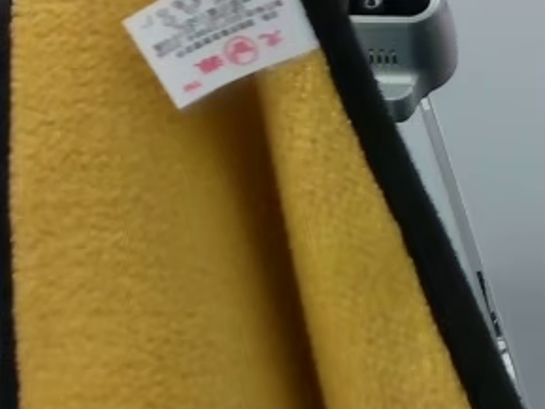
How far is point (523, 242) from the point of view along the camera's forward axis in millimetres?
713

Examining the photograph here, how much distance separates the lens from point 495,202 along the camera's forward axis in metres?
0.716

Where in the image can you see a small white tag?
(221, 32)

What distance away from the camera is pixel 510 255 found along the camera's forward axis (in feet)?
2.343

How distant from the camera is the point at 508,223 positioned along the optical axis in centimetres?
71.4

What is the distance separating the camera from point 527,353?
713mm
